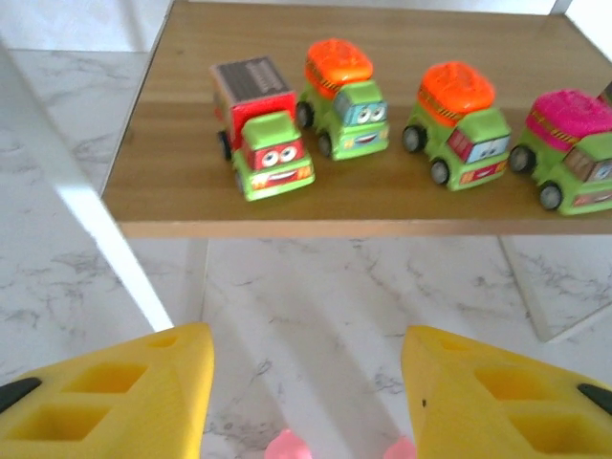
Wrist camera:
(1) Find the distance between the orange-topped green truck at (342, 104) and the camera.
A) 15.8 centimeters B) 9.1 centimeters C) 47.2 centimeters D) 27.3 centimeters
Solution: A
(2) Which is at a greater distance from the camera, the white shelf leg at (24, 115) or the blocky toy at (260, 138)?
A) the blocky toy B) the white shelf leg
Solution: A
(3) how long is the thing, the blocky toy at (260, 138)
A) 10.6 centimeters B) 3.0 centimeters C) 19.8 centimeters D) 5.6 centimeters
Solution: D
